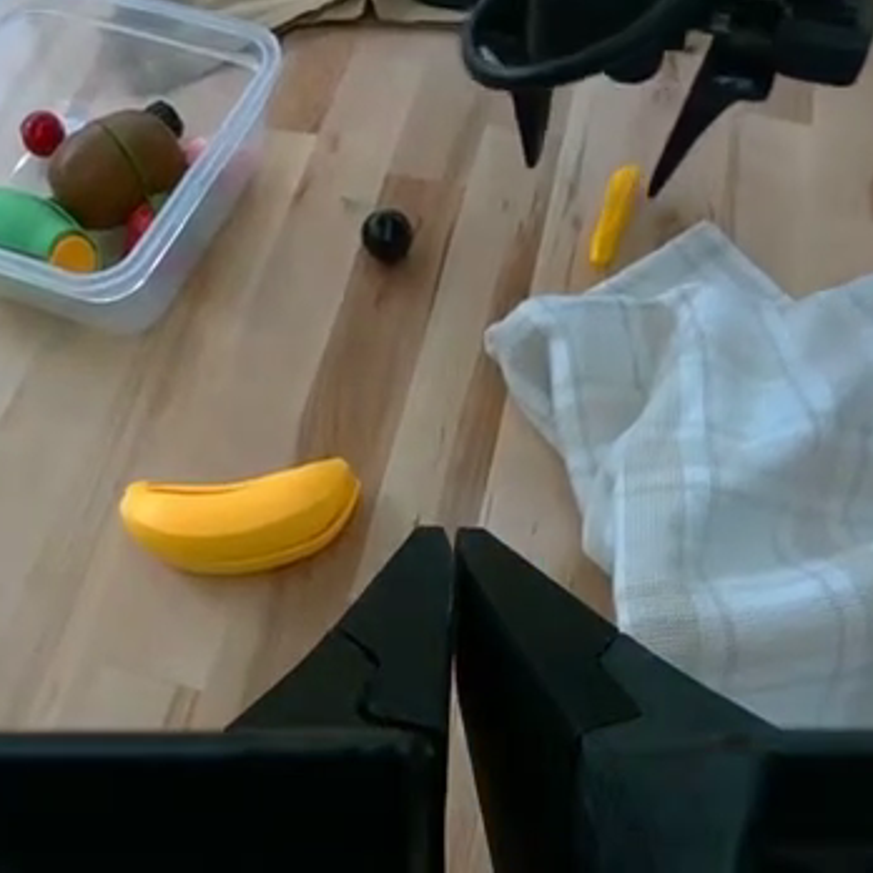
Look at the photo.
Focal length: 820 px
1. Can I get the width of the banana seen at (242, 525)? Reply in plain English.
To grasp the banana seen at (242, 525), the gripper must open about 35 mm.
2. Give an estimate of the overall length of the banana seen at (242, 525). Reply in plain English.
The estimate for the length of the banana seen at (242, 525) is 88 mm.
3. Which one's nearer, the small round black berry seen at (387, 229) or the banana seen at (242, 525)? Reply in plain English.
In the comparison between the small round black berry seen at (387, 229) and the banana seen at (242, 525), the closer to the camera is the banana.
4. What depth would a depth sensor at the camera report for the red berry seen at (41, 124)? Reply in plain English.
The z-distance from the camera to the red berry seen at (41, 124) is 422 mm.
5. Please estimate how far the small round black berry seen at (387, 229) lies from the red berry seen at (41, 124). Reply in plain English.
The small round black berry seen at (387, 229) and the red berry seen at (41, 124) sit about 193 mm from each other.
